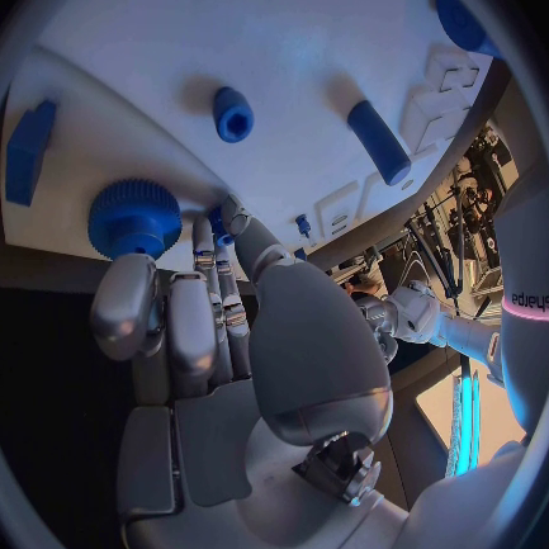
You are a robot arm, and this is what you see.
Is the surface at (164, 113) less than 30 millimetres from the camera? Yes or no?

No

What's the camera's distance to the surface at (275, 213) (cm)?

16.5 centimetres from the camera.

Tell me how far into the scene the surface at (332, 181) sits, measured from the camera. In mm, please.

152 millimetres, roughly.

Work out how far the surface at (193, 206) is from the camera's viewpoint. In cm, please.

Looks like 10.6 centimetres.

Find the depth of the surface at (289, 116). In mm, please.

78 millimetres from the camera.

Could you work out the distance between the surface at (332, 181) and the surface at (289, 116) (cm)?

They're about 8.8 centimetres apart.

